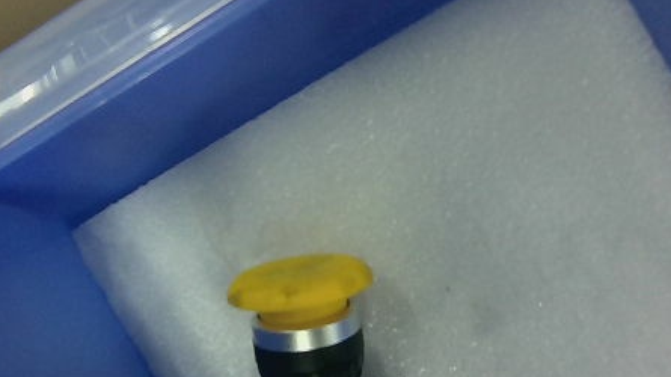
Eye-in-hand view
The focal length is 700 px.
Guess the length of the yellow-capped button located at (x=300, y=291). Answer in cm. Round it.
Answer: 4 cm
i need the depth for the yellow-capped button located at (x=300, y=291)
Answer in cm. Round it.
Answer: 18 cm
